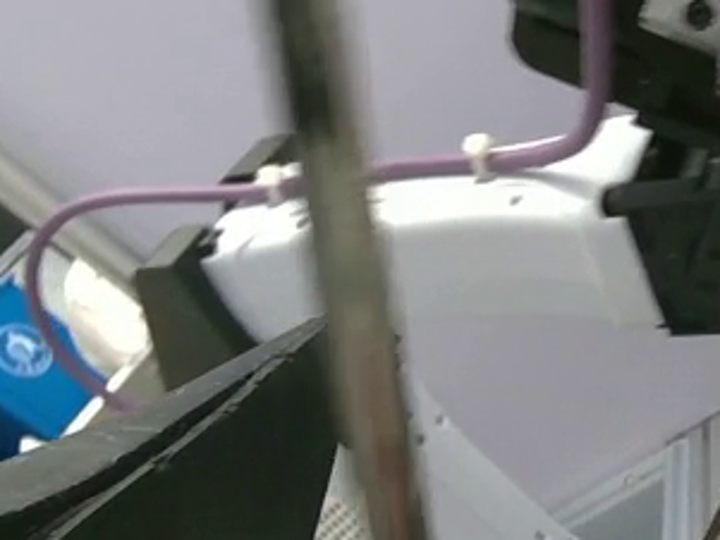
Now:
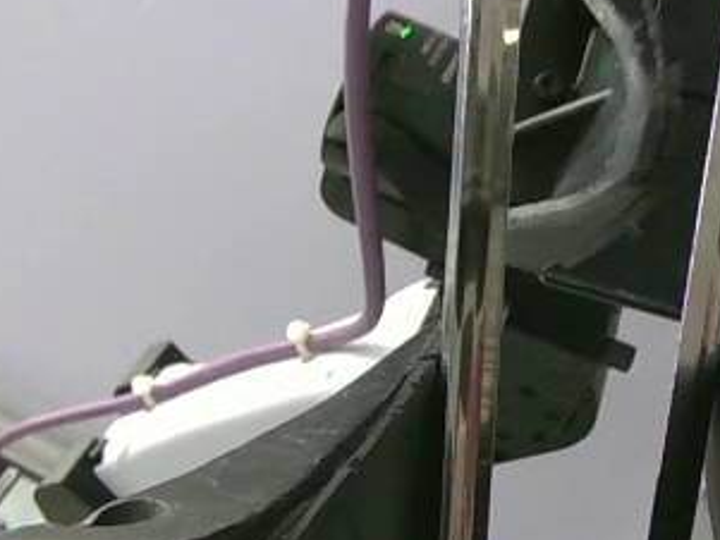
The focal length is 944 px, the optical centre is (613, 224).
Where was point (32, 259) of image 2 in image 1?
[91, 27]
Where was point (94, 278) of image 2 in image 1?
[153, 61]
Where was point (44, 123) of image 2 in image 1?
out of view
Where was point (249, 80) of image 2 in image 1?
out of view
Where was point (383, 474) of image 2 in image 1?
on the gripper
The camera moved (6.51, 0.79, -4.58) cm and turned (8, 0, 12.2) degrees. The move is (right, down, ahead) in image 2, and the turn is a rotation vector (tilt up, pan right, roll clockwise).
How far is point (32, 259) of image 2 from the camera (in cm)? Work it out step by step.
Same point in image 1: (91, 27)
Lens distortion: too large to triangulate
Depth ≈ 74.9 cm
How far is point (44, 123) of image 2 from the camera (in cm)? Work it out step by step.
Same point in image 1: out of view, so can't triangulate
Depth ≈ 70.9 cm
